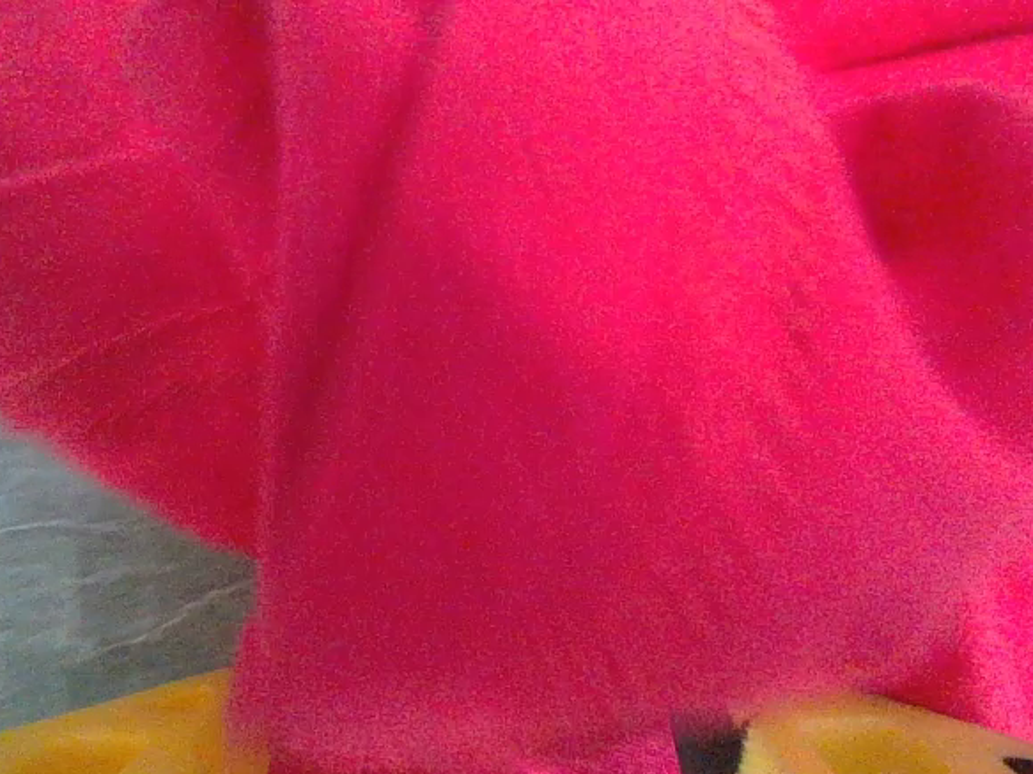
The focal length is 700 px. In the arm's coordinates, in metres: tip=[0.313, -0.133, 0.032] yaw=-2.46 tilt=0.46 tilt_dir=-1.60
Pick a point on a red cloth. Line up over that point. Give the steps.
Red cloth: at (507, 441)
Spot straight below the gripper: (469, 684)
Gap right in the image ≈ 0.005 m
Gap up in the image ≈ 0.032 m
Image right, in the arm's axes = (cos(yaw), sin(yaw)) = (cos(-2.46), sin(-2.46)) = (-0.777, -0.630)
Image up, in the arm's axes = (-sin(yaw), cos(yaw)) = (0.630, -0.777)
Move = gap right · image right + gap up · image up = 0.005 · (-0.777, -0.630) + 0.032 · (0.630, -0.777) = (0.016, -0.028) m
Target = tip + move = (0.313, -0.133) + (0.016, -0.028) = (0.329, -0.161) m
Length of the move = √(0.016² + (-0.028)²) = 0.032 m
Already lined up (within 0.02 m)? 0.032 ≥ 0.02, so no
